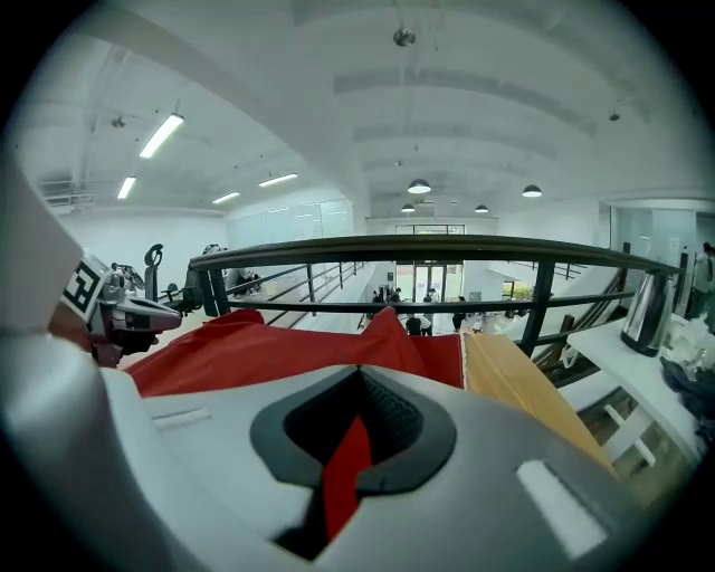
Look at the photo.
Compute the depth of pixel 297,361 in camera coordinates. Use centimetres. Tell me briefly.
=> 36.3 cm or so.
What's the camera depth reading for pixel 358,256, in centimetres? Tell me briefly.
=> Approximately 52.9 cm.
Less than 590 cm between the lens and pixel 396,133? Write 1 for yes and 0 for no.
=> 1
